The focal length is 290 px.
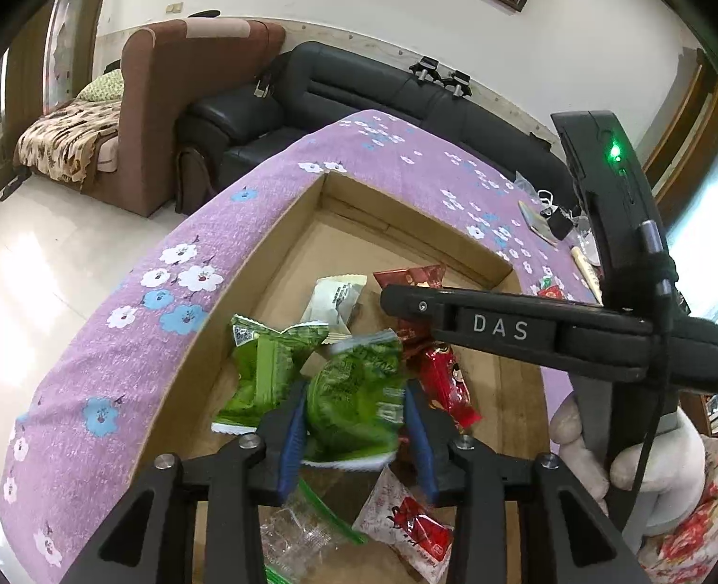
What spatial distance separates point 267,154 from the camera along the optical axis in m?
1.000

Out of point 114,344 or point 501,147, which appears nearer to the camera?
point 114,344

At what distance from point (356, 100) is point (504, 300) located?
146.3 cm

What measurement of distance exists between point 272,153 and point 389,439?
115.2cm

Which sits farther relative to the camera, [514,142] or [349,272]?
[514,142]

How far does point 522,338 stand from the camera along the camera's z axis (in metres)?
0.078

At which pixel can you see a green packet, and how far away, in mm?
[355,405], 99 mm

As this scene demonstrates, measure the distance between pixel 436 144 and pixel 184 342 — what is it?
622mm

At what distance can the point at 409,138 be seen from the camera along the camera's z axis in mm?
522

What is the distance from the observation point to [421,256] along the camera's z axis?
26.0 cm

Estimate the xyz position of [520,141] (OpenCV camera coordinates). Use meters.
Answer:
(0.852, -0.813, 1.226)

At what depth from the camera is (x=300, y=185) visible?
10.30 inches

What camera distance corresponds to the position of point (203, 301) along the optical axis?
152 millimetres

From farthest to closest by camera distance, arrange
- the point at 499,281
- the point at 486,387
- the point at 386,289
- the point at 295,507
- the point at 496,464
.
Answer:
1. the point at 499,281
2. the point at 486,387
3. the point at 386,289
4. the point at 295,507
5. the point at 496,464

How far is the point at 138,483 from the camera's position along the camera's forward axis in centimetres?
4.7

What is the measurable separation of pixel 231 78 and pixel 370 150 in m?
1.175

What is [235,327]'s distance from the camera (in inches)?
5.14

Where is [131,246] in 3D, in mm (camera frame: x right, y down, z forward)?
(-972, -214, 958)
